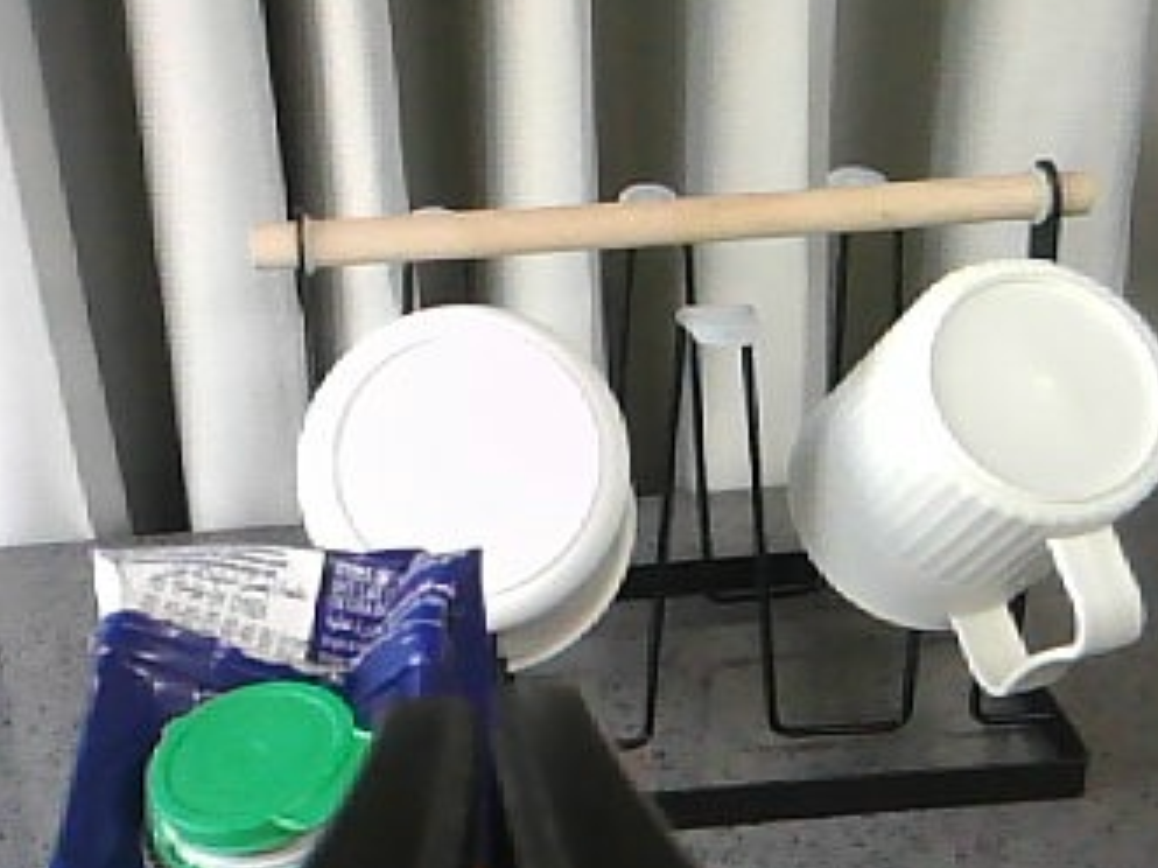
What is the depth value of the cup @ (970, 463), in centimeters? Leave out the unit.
43.1

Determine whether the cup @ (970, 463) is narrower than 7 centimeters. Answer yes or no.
No.

